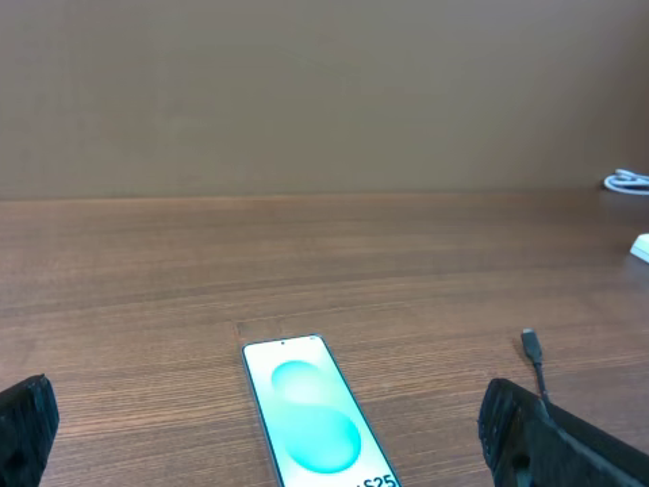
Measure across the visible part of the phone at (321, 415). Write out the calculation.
True size ≈ 6.8 cm
Edge pixels: (266, 432), (357, 405)
Size in pixels = √((357 - 266)² + (432 - 405)²) = 95 px
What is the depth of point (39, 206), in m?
0.556
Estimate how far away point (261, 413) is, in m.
0.301
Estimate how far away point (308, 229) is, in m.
0.554
